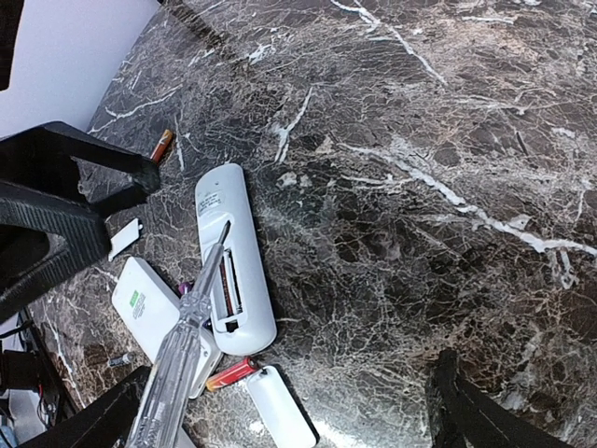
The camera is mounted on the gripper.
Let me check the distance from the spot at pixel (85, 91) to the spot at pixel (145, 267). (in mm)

about 494 millimeters

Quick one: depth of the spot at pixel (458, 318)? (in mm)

about 148 millimeters

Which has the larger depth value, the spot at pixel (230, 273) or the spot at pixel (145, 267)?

the spot at pixel (145, 267)

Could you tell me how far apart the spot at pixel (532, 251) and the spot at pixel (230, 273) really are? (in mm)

about 184 millimeters

